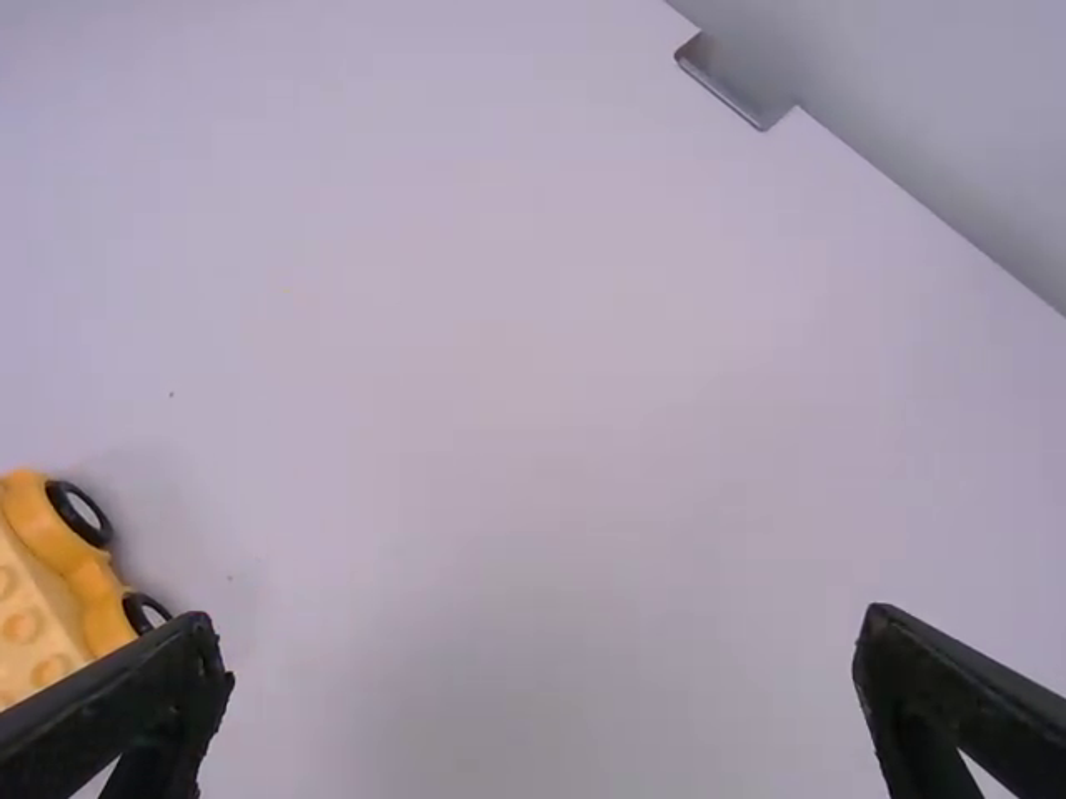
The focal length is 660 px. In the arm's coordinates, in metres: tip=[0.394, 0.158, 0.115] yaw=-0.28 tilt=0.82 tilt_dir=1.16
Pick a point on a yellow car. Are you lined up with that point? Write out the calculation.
Yellow car: pixel (50, 596)
Where the gripper would land if lowered vertically: (483, 652)
Offset right in the picture ≈ -0.130 m
Offset up in the picture ≈ 0.016 m
Picture right, in the arm's axes = (cos(yaw), sin(yaw)) = (cos(-0.28), sin(-0.28)) = (0.961, -0.276)
Picture up, in the arm's axes = (-sin(yaw), cos(yaw)) = (0.276, 0.961)
Move = offset right · picture right + offset up · picture up = -0.130 · (0.961, -0.276) + 0.016 · (0.276, 0.961) = (-0.121, 0.051) m
Goal = tip + move = (0.394, 0.158) + (-0.121, 0.051) = (0.273, 0.209) m
Length of the move = √((-0.121)² + 0.051²) = 0.131 m
Lined up (within 0.02 m)? 0.131 ≥ 0.02, so no
